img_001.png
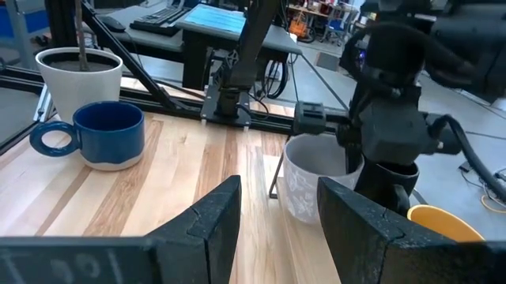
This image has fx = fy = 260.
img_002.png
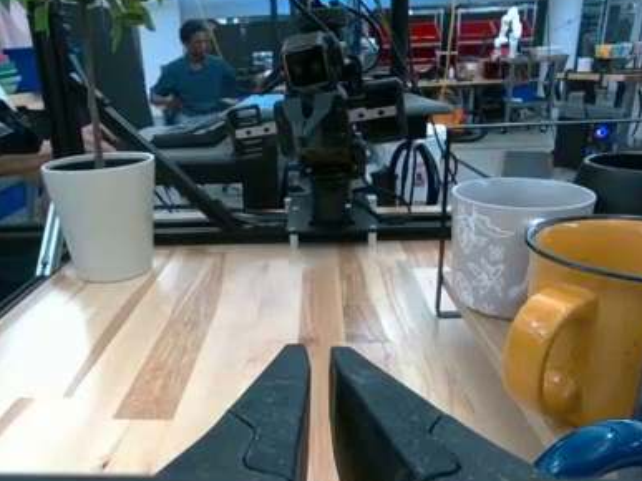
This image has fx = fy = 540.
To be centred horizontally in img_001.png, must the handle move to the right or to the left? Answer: right
